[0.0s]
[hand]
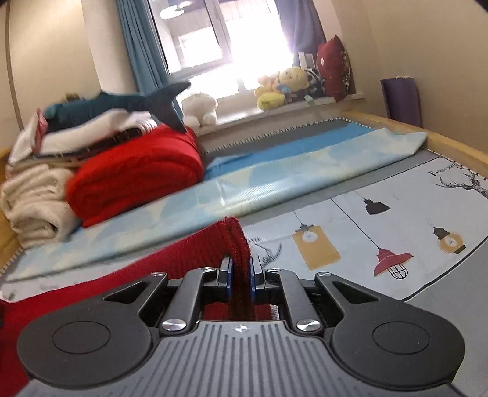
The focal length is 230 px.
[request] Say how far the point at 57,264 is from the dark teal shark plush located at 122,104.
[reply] 71 cm
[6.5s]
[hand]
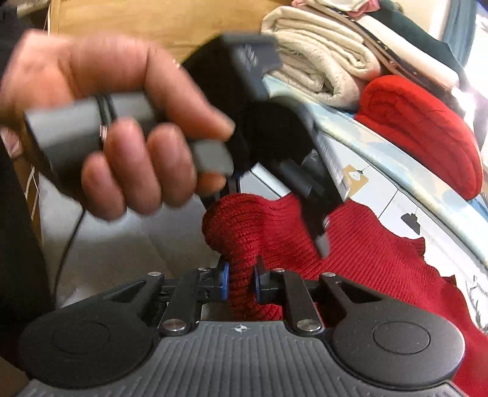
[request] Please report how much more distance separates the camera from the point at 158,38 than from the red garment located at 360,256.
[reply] 45 cm
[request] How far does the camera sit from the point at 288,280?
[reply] 9 cm
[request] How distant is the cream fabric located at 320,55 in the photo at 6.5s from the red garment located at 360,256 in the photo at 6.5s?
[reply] 83 cm
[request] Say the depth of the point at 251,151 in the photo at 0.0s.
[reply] 104 cm
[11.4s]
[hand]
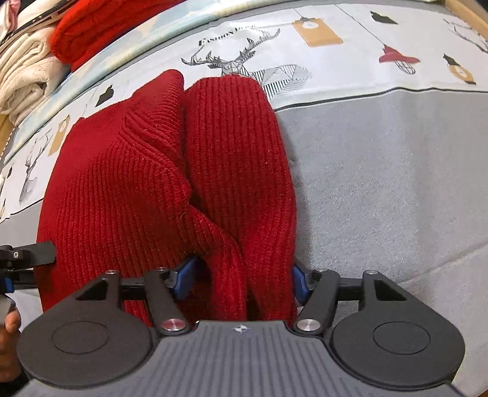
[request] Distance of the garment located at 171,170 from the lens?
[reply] 13 cm
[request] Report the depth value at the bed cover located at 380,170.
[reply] 18 cm
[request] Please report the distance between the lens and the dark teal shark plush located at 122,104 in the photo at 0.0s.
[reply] 84 cm
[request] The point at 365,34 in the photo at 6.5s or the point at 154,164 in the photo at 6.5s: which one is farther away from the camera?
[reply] the point at 365,34 in the photo at 6.5s
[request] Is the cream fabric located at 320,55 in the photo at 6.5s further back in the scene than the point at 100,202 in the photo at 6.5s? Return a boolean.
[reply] true
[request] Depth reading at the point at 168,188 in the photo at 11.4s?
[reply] 13 cm
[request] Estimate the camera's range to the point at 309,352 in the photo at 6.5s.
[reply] 5 cm
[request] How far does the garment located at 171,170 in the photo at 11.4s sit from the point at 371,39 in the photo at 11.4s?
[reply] 37 cm
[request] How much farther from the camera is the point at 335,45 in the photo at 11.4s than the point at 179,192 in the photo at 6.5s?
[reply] 13 cm
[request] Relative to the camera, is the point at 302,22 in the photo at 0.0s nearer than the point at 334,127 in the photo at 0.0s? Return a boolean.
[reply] false
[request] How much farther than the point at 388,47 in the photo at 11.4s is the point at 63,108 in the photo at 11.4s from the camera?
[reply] 26 cm
